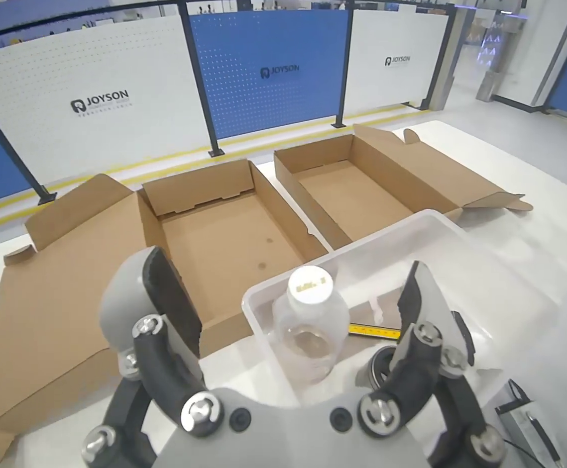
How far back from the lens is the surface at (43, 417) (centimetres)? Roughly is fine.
21 centimetres
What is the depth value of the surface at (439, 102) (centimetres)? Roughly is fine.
315 centimetres
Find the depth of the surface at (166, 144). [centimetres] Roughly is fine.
224 centimetres
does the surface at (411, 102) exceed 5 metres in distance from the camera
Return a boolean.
false
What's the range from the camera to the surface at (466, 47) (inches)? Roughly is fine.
133 inches
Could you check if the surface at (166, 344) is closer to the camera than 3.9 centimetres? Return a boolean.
false
